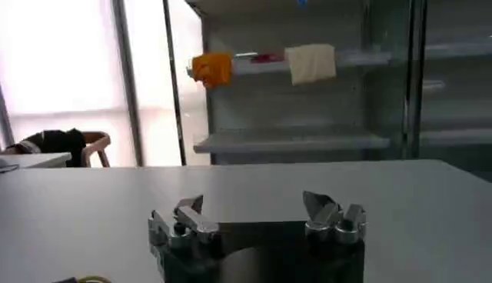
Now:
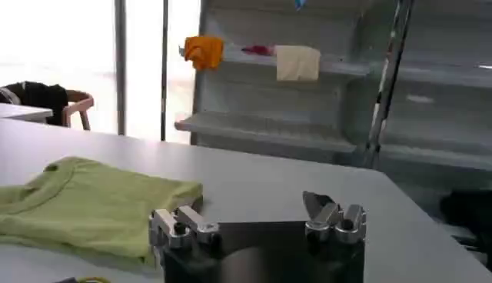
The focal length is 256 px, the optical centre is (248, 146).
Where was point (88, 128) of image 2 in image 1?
[107, 166]
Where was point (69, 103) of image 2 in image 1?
[87, 144]
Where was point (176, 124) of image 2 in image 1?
[194, 147]
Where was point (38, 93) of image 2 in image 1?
[56, 140]
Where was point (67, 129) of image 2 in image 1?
[85, 169]
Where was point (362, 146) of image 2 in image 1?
[397, 138]
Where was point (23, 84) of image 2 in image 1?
[42, 133]
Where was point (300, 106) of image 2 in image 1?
[318, 108]
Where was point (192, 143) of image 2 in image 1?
[212, 163]
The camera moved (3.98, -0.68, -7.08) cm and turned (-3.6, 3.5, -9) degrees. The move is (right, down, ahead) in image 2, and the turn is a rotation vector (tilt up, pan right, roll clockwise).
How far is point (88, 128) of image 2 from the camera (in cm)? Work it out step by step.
Same point in image 1: (107, 166)
Lens distortion: small
Corrected for the turn = (107, 166) rotated by (3.6, -3.5, 9) degrees = (86, 126)
Shift in x = 86 - 88 = -2 px, too small to triangulate
Depth ≈ 169.1 cm
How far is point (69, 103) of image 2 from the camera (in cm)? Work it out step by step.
Same point in image 1: (87, 144)
Lens distortion: small
Corrected for the turn = (87, 144) rotated by (3.6, -3.5, 9) degrees = (67, 100)
Shift in y = 100 - 103 = -3 px, too small to triangulate
Depth ≈ 187.5 cm
